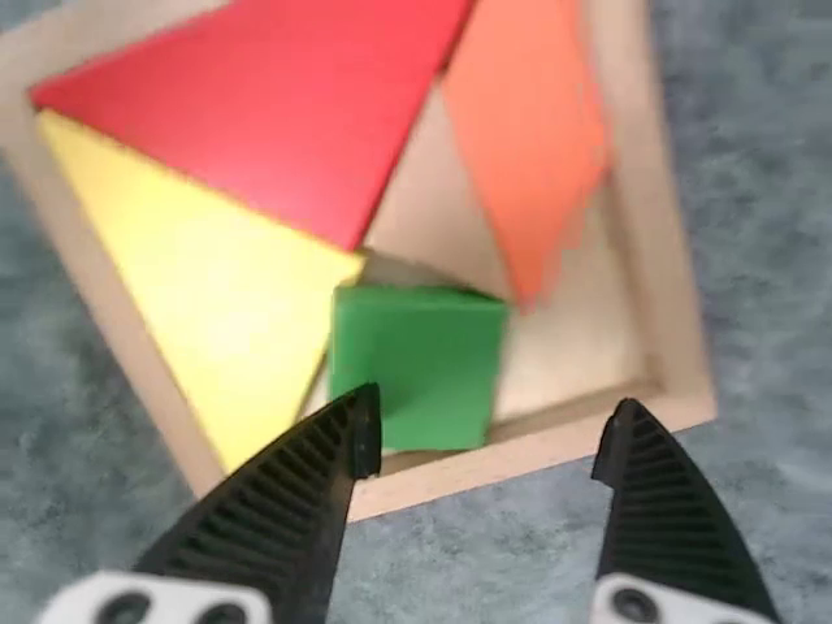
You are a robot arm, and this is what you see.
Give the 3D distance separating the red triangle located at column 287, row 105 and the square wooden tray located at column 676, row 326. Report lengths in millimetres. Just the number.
91
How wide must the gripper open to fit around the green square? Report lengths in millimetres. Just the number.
36
